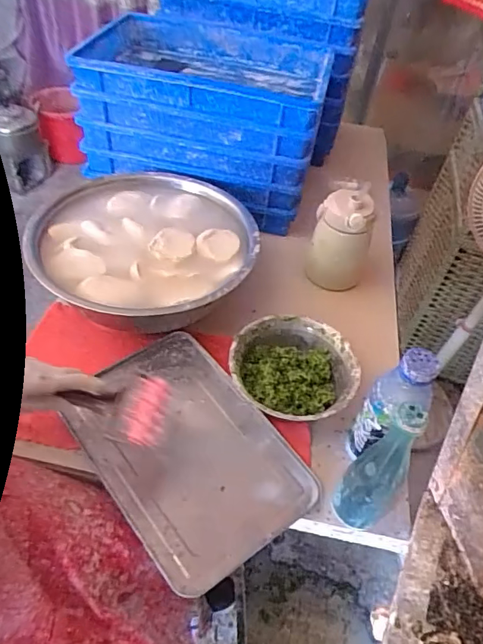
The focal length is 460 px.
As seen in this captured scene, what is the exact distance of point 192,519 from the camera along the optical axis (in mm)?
578

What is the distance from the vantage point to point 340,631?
75.4cm

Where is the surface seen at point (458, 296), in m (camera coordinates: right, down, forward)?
(0.664, -0.077, 1.416)

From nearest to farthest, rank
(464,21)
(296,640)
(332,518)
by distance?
(332,518)
(296,640)
(464,21)

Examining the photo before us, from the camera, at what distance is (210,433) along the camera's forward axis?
66.9cm

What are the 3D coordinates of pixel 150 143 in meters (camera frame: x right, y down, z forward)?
(-0.181, -0.357, 0.922)

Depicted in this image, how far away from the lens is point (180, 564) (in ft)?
1.731

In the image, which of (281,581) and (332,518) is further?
(281,581)

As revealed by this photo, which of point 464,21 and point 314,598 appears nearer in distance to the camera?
point 314,598

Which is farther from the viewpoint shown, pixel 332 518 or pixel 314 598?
pixel 314 598

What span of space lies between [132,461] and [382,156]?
1283 mm

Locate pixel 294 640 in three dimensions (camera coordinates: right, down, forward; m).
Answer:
(0.085, 0.512, 0.745)

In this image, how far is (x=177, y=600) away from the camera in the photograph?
638mm

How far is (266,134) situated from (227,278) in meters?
0.301

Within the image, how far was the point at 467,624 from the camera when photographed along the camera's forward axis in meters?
0.444

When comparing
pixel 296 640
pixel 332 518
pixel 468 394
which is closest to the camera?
pixel 468 394

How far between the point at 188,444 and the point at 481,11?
5.108ft

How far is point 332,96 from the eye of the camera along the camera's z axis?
3.524 ft

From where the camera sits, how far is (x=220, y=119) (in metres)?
0.854

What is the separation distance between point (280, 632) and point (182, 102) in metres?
0.930

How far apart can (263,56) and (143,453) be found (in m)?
0.884

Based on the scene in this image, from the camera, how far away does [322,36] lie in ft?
3.320

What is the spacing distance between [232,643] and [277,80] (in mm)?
1330
